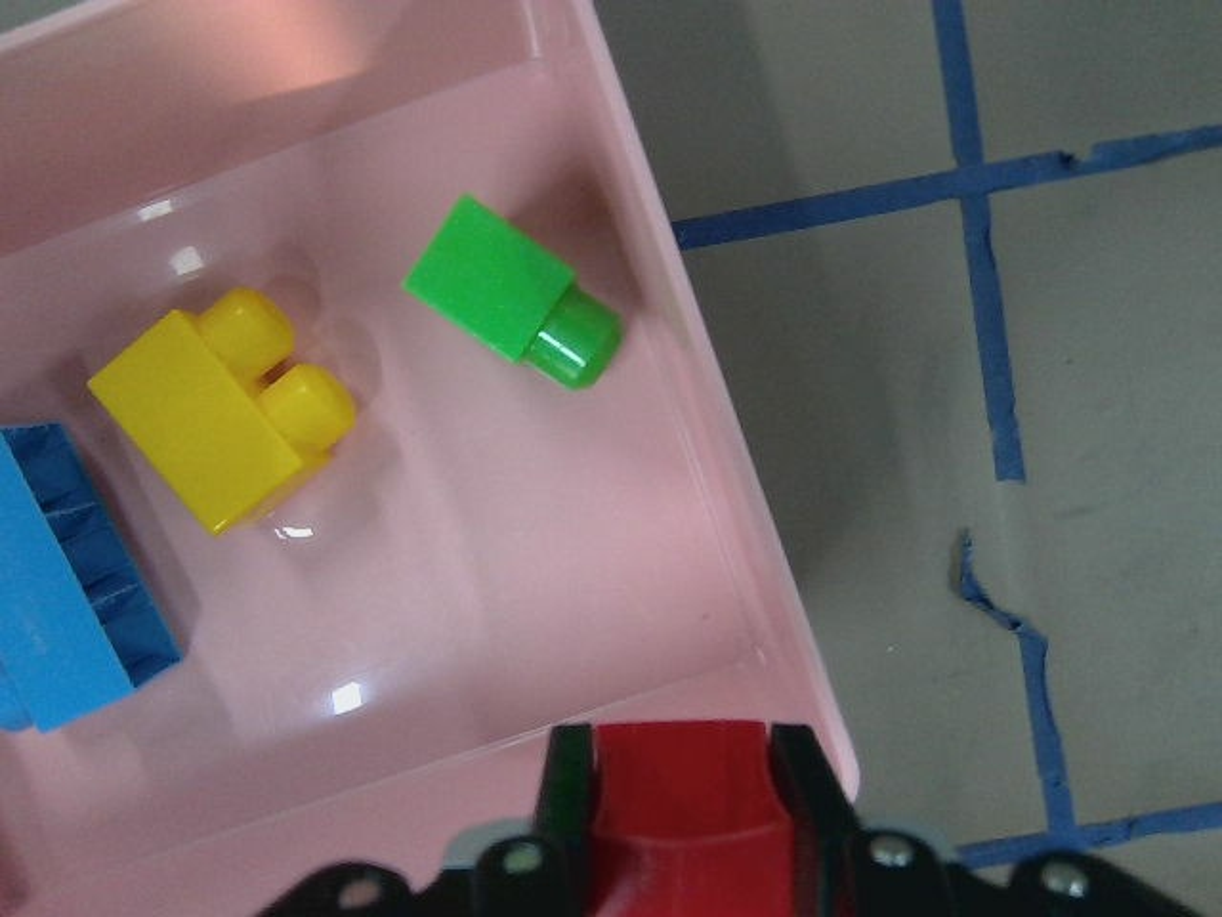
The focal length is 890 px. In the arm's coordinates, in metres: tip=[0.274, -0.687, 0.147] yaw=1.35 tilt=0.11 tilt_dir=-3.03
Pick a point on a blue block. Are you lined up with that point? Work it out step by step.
Blue block: at (86, 639)
Spot straight below the gripper: (680, 778)
Error right in the image ≈ -0.185 m
Error up in the image ≈ 0.004 m
Image right, in the arm's axes = (cos(yaw), sin(yaw)) = (cos(1.35), sin(1.35)) = (0.219, 0.976)
Image up, in the arm's axes = (-sin(yaw), cos(yaw)) = (-0.976, 0.219)
Move = error right × image right + error up × image up = -0.185 × (0.219, 0.976) + 0.004 × (-0.976, 0.219) = (-0.044, -0.180) m
Goal = tip + move = (0.274, -0.687) + (-0.044, -0.180) = (0.230, -0.867) m
Distance to move = √((-0.044)² + (-0.180)²) = 0.185 m
Lined up (within 0.02 m)? 0.185 ≥ 0.02, so no
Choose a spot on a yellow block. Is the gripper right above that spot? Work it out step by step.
Yellow block: at (231, 440)
Spot straight below the gripper: (680, 778)
Error right in the image ≈ -0.134 m
Error up in the image ≈ 0.065 m
Image right, in the arm's axes = (cos(yaw), sin(yaw)) = (cos(1.35), sin(1.35)) = (0.219, 0.976)
Image up, in the arm's axes = (-sin(yaw), cos(yaw)) = (-0.976, 0.219)
Move = error right × image right + error up × image up = -0.134 × (0.219, 0.976) + 0.065 × (-0.976, 0.219) = (-0.093, -0.117) m
Goal = tip + move = (0.274, -0.687) + (-0.093, -0.117) = (0.181, -0.804) m
Distance to move = √((-0.093)² + (-0.117)²) = 0.149 m
Lined up (within 0.02 m)? 0.149 ≥ 0.02, so no
